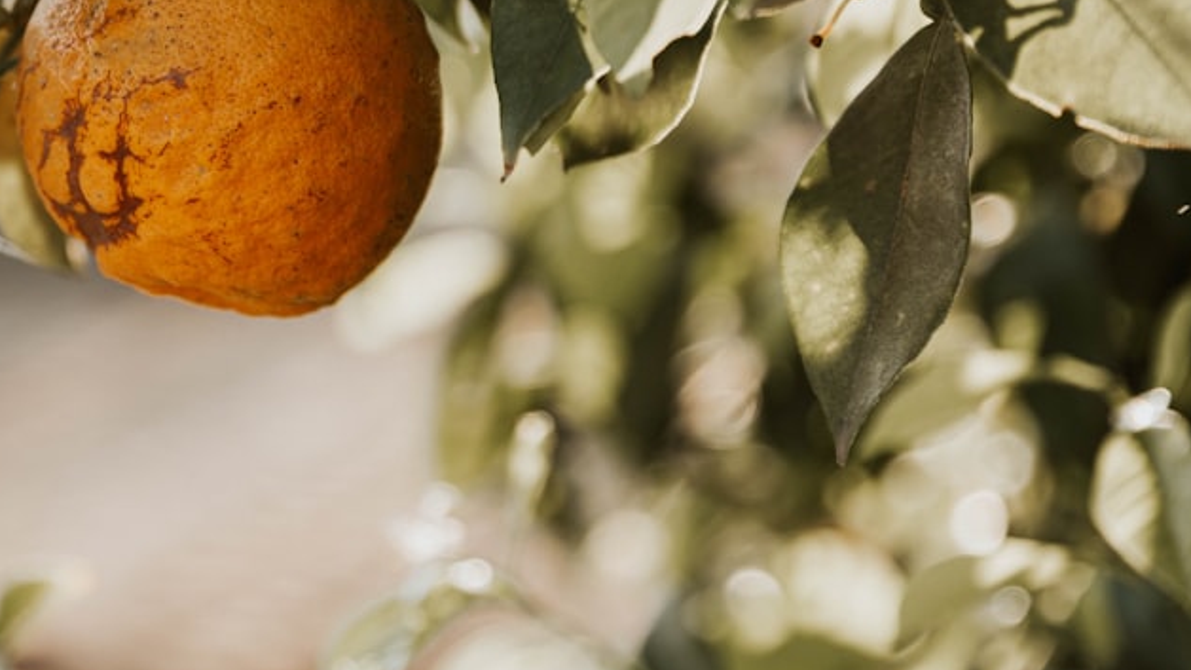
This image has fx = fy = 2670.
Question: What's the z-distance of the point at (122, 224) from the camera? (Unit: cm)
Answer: 47.3

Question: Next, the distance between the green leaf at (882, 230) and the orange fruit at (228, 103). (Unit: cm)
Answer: 11.3

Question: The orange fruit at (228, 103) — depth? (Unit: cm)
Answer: 46.4

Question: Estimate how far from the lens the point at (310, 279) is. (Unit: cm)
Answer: 48.1

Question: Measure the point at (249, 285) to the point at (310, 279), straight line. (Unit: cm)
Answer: 1.1

